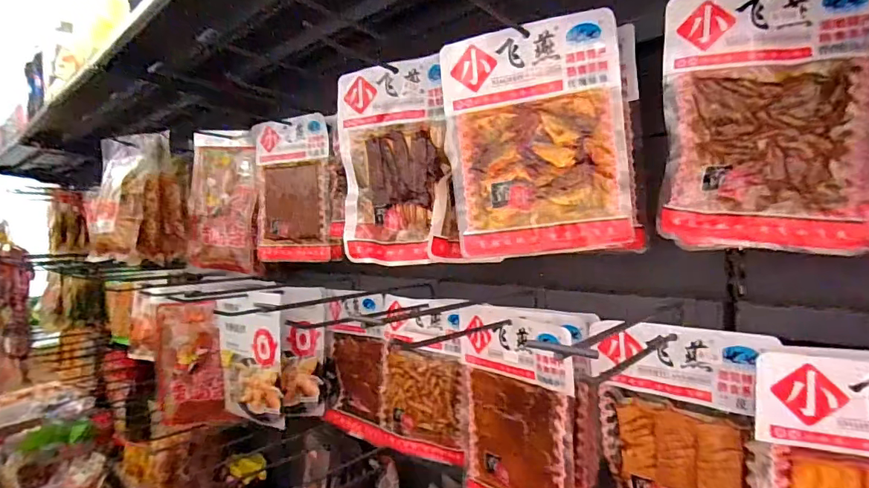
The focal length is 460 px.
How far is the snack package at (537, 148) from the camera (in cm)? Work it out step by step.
Opposite edges: (538, 20), (537, 255)
Actual size ≈ 23.4 cm
Size in pixels = sqrt((538 - 537)^2 + (255 - 20)^2) = 235 px
Distance from the camera = focal length * actual size / size in pixels = 460 * 23.4 / 235 = 45.8 cm
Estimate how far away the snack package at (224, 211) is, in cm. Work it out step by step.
Opposite edges: (224, 130), (224, 270)
Actual size ≈ 27.1 cm
Size in pixels = 270 - 130 = 140 px
Distance from the camera = focal length * actual size / size in pixels = 460 * 27.1 / 140 = 89.0 cm
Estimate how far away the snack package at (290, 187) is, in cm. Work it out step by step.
Opposite edges: (292, 117), (297, 262)
Actual size ≈ 25.0 cm
Size in pixels = sqrt((297 - 292)^2 + (262 - 117)^2) = 145 px
Distance from the camera = focal length * actual size / size in pixels = 460 * 25.0 / 145 = 79.3 cm
